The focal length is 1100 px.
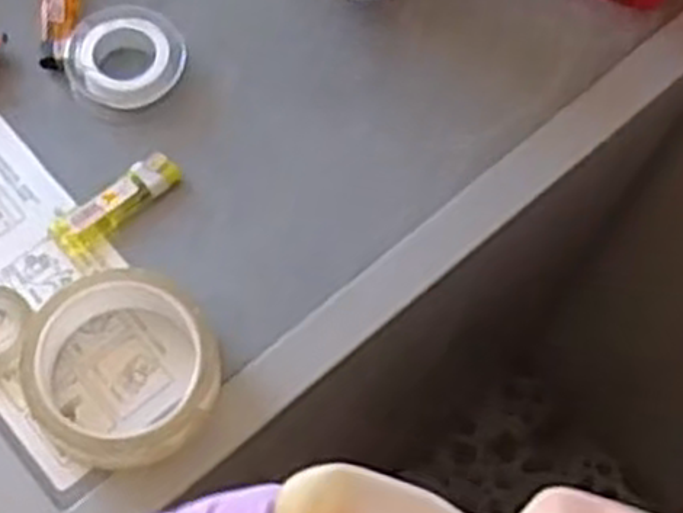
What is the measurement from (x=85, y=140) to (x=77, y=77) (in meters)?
0.038

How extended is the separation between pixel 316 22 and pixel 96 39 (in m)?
0.131

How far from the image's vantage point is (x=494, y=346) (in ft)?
3.774

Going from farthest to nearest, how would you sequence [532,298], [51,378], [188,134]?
[532,298] → [188,134] → [51,378]

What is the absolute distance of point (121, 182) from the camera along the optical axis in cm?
59.2

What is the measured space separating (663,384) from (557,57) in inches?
19.17

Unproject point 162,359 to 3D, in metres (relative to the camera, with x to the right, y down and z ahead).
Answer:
(-0.093, 0.053, 0.565)

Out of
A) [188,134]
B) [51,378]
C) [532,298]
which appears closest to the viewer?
[51,378]

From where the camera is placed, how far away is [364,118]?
0.637 m

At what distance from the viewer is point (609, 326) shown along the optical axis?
3.471 feet

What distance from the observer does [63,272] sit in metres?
0.582

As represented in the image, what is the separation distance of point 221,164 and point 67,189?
8.7 cm

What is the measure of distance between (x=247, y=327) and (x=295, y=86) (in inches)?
5.89

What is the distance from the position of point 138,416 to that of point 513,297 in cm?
63.1

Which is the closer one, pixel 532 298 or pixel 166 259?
pixel 166 259

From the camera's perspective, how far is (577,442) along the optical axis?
4.402ft

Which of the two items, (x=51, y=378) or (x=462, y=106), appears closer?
(x=51, y=378)

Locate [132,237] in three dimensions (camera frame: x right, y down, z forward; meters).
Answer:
(-0.114, -0.010, 0.591)

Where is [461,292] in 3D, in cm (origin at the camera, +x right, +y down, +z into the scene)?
(12.1, 3.7, 113.5)

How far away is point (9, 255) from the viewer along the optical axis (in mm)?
584

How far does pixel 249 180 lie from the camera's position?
613mm

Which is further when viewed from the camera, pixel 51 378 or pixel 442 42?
pixel 442 42

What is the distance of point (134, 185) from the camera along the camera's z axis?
595 mm
